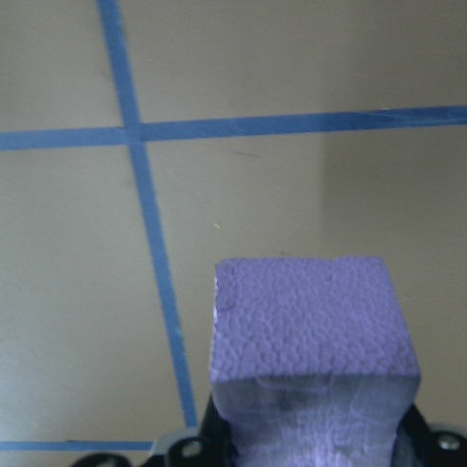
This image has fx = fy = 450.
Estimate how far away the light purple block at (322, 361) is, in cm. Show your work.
Physical span ~ 5.2 cm
Edges: (211, 361), (416, 361)
Span in pixels = 416 - 211 = 205 px
Depth = focal length * physical span / span in pixels = 450 * 5.2 / 205 = 11.4 cm
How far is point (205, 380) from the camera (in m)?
0.309
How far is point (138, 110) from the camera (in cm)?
23.0
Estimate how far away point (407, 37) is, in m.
0.210
